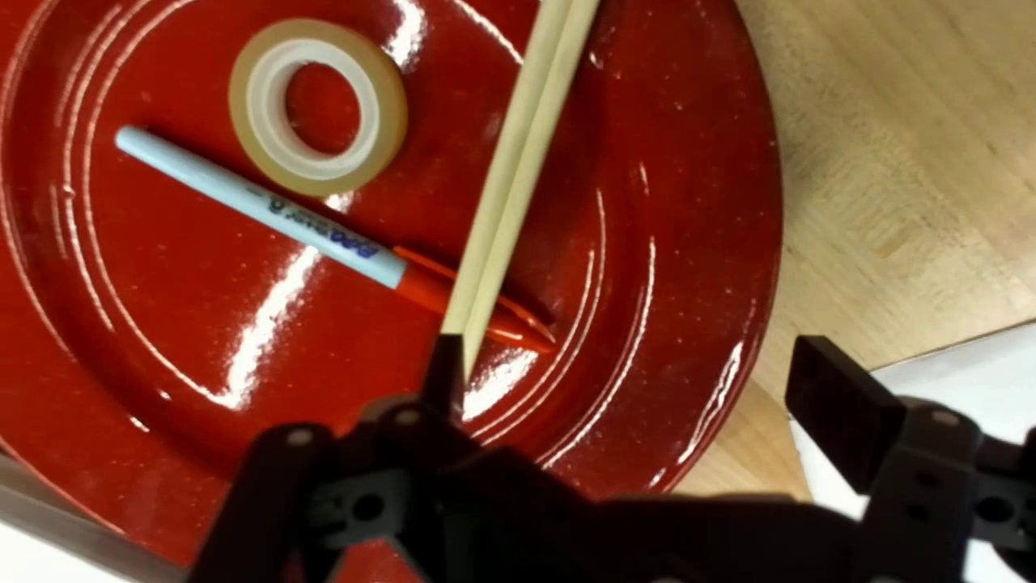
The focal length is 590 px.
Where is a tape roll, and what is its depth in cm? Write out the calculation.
Position in the image: (296, 43)
Edge pixels: (257, 164), (376, 45)
Span in pixels = √((376 - 257)² + (164 - 45)²) = 168 px
Real span ≈ 4.7 cm
Distance = focal length × real span / span in pixels = 590 × 4.7 / 168 = 16.5 cm
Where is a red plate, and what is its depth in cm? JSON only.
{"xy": [192, 334], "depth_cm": 19.9}
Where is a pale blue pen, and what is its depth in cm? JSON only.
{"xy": [411, 274], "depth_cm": 17.6}
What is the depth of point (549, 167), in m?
0.169
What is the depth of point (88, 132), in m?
0.174
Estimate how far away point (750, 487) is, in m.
0.219
